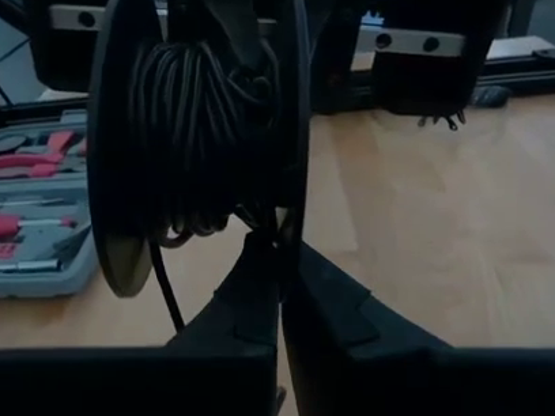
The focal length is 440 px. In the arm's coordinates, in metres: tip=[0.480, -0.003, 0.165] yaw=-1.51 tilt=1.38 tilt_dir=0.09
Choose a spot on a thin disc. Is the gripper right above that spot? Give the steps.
Thin disc: at (116, 210)
Spot straight below the gripper: (279, 254)
Offset right in the image ≈ -0.034 m
Offset up in the image ≈ -0.006 m (as if seen from straight overhead; perspective puts the point's pixel above the landing spot)
Image right, in the arm's axes = (cos(yaw), sin(yaw)) = (cos(-1.51), sin(-1.51)) = (0.061, -0.998)
Image up, in the arm's axes = (-sin(yaw), cos(yaw)) = (0.998, 0.061)
Move = offset right × image right + offset up × image up = -0.034 × (0.061, -0.998) + (-0.006) × (0.998, 0.061) = (-0.008, 0.034) m
Goal = tip + move = (0.480, -0.003) + (-0.008, 0.034) = (0.472, 0.031) m
Length of the move = √((-0.008)² + 0.034²) = 0.035 m
Lined up (within 0.02 m)? 0.035 ≥ 0.02, so no
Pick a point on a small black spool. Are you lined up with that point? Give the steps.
Small black spool: at (119, 176)
Spot straight below the gripper: (279, 254)
Offset right in the image ≈ -0.033 m
Offset up in the image ≈ -0.002 m
Image right, in the arm's axes = (cos(yaw), sin(yaw)) = (cos(-1.51), sin(-1.51)) = (0.061, -0.998)
Image up, in the arm's axes = (-sin(yaw), cos(yaw)) = (0.998, 0.061)
Move = offset right × image right + offset up × image up = -0.033 × (0.061, -0.998) + (-0.002) × (0.998, 0.061) = (-0.004, 0.033) m
Goal = tip + move = (0.480, -0.003) + (-0.004, 0.033) = (0.476, 0.030) m
Length of the move = √((-0.004)² + 0.033²) = 0.033 m
Lined up (within 0.02 m)? 0.033 ≥ 0.02, so no
